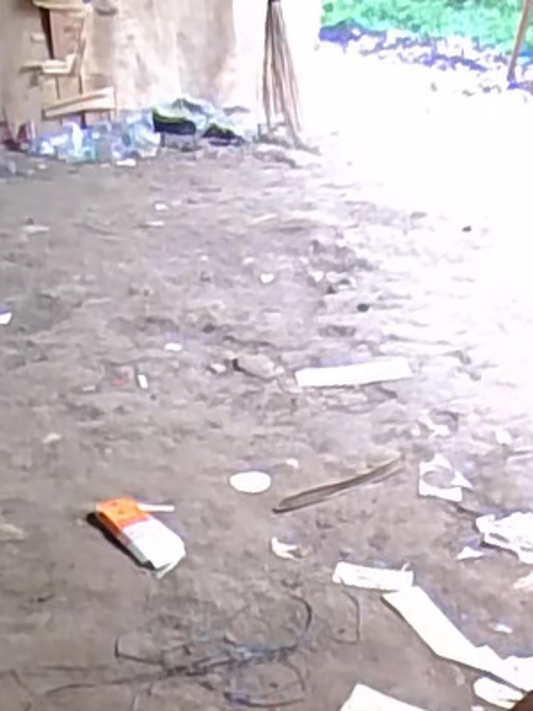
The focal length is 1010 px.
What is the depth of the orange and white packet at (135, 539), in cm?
112.4
